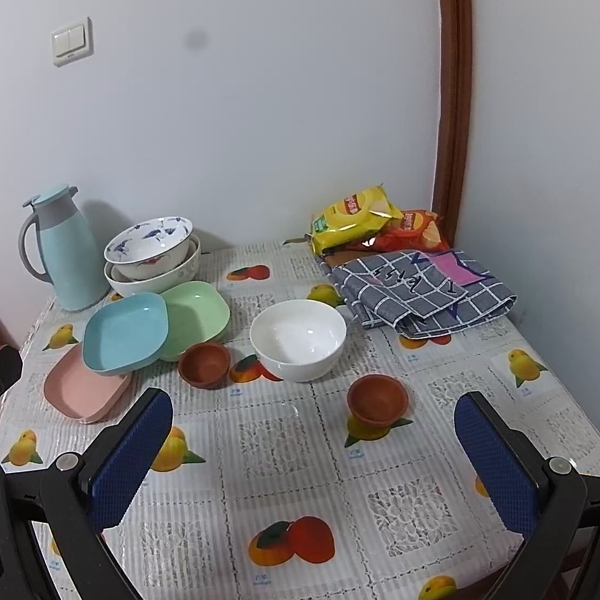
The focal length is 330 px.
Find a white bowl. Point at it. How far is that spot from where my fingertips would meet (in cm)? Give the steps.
Where the fingertips would meet: pixel (316, 388), depth ≈ 12.9 cm
White bowl: pixel (300, 337), depth ≈ 46.9 cm
Forward = object depth − fingertip depth = 46.9 − 12.9 = 34.0 cm
Right of the fingertips ≈ -2.1 cm
Down from the fingertips ≈ 2.1 cm
Straight-line distance = √(forward² + right² + down²) = √(34.0² + (-2.1)² + 2.1²) = 34.1 cm
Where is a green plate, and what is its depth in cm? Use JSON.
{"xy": [197, 310], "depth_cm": 52.6}
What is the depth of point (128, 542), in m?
0.24
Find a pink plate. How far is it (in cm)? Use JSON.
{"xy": [83, 395], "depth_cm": 38.5}
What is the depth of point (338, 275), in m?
0.54
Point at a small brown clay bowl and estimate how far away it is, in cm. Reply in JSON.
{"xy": [377, 400], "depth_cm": 38.9}
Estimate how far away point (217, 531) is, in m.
0.26
